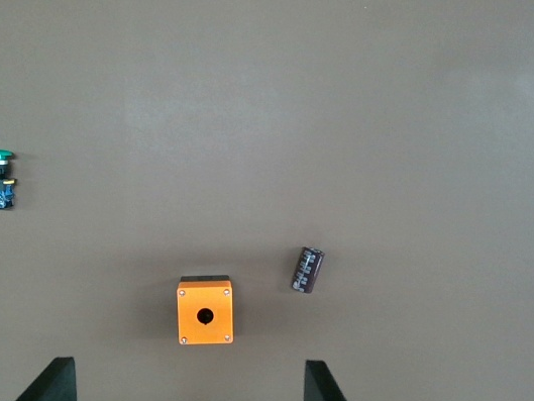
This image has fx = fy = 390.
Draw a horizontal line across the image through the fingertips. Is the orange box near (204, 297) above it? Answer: Yes.
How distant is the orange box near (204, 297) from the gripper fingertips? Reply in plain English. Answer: Close to 34.9 cm.
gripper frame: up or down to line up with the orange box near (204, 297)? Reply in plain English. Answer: It's down.
